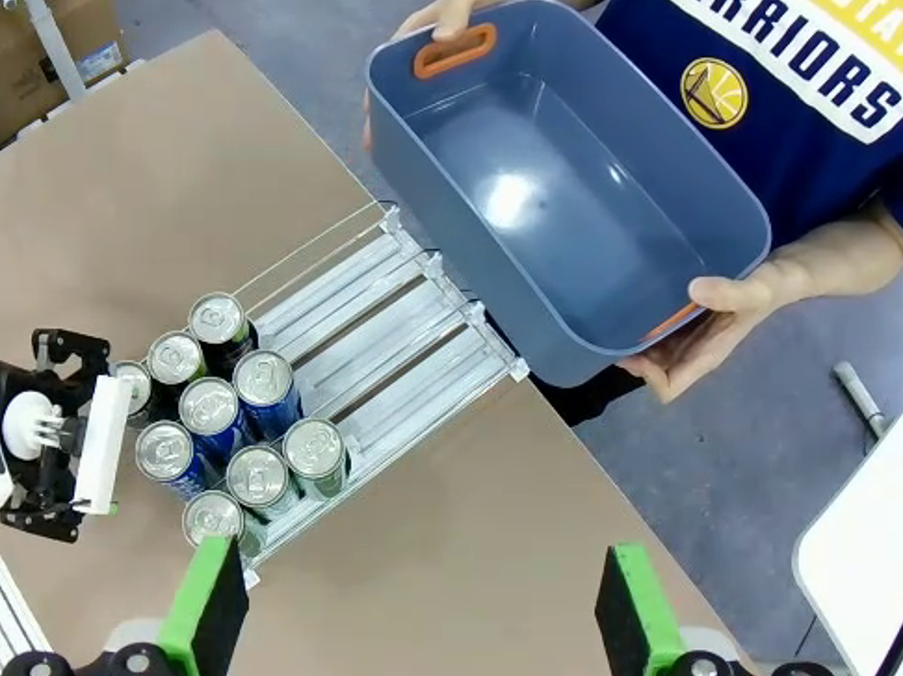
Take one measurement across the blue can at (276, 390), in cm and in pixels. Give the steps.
Physical size ≈ 4.8 cm
Endpoints: (243, 404), (295, 383)
Size in pixels = √((295 − 243)² + (404 − 383)²) = 56 px
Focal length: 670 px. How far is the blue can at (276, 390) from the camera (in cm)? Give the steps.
Depth = focal length × physical size / size in pixels = 670 × 4.8 / 56 = 57.4 cm
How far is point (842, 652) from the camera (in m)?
0.660
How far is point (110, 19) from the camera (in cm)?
165.8
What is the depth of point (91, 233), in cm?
75.6
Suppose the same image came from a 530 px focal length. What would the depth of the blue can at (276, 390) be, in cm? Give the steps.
Depth = focal length × physical size / size in pixels = 530 × 4.8 / 56 = 45.4 cm
